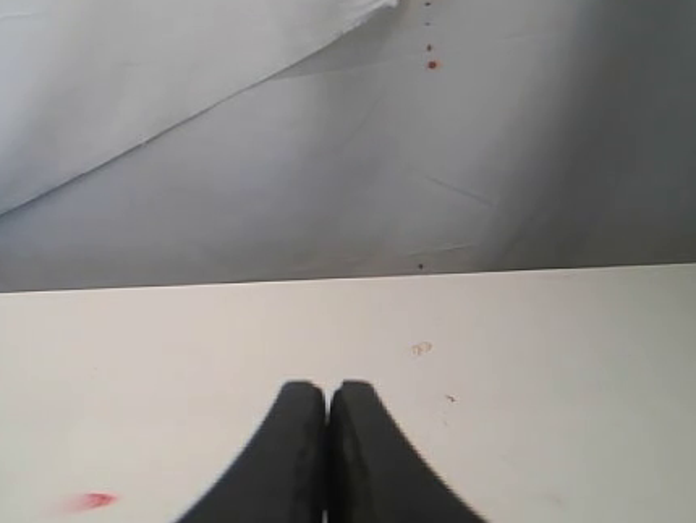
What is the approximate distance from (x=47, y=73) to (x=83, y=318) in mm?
339

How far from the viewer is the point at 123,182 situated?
92.8cm

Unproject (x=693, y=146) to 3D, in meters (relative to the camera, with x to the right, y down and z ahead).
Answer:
(0.399, -0.133, 0.946)

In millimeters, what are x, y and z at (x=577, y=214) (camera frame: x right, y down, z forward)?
(275, -57, 975)

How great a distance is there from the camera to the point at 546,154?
94.3 centimetres

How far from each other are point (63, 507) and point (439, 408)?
0.24 m

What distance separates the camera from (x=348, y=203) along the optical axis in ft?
3.14

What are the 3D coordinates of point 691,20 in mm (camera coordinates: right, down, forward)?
(372, -261, 886)

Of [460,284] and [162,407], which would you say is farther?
[460,284]

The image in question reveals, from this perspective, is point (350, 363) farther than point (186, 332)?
No

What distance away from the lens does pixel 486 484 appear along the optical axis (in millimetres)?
460

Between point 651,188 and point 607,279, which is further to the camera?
point 651,188

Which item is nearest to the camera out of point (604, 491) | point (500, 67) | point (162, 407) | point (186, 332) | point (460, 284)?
point (604, 491)

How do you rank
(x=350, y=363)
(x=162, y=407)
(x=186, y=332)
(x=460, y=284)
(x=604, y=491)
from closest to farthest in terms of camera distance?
(x=604, y=491), (x=162, y=407), (x=350, y=363), (x=186, y=332), (x=460, y=284)

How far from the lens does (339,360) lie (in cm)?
58.3

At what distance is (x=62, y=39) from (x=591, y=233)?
0.65 m

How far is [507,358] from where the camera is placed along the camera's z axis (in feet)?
1.91

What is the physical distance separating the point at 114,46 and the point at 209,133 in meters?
0.14

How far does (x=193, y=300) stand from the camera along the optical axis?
2.228 feet

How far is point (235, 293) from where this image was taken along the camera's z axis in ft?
2.25

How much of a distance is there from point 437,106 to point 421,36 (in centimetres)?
8.0

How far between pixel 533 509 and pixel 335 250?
571mm

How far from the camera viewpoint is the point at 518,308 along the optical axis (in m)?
0.65
